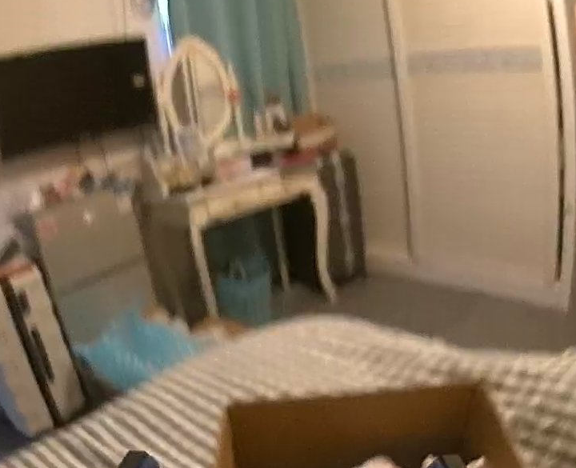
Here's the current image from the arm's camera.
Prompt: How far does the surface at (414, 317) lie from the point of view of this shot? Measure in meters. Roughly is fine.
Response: 2.16 meters

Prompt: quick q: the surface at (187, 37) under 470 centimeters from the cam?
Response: Yes

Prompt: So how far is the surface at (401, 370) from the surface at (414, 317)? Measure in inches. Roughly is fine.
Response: 66 inches

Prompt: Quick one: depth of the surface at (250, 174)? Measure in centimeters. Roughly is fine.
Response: 220 centimeters

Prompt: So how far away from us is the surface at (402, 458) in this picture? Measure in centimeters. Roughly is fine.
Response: 40 centimeters

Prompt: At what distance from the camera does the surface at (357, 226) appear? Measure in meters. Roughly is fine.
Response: 2.62 meters

